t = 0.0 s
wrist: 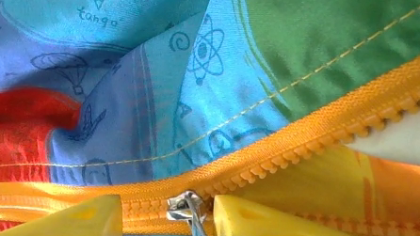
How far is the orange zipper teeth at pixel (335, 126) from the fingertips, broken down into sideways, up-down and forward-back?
Right: 3.4 cm, up: 3.0 cm, back: 0.6 cm.
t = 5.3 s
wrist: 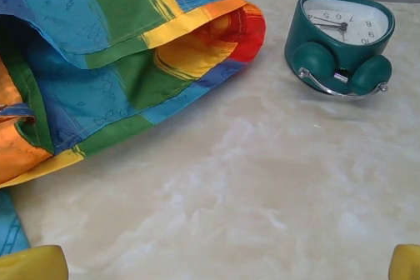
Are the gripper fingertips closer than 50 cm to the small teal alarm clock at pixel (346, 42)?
Yes.
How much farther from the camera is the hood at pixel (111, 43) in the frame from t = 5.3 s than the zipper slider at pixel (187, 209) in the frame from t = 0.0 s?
18.7 cm.
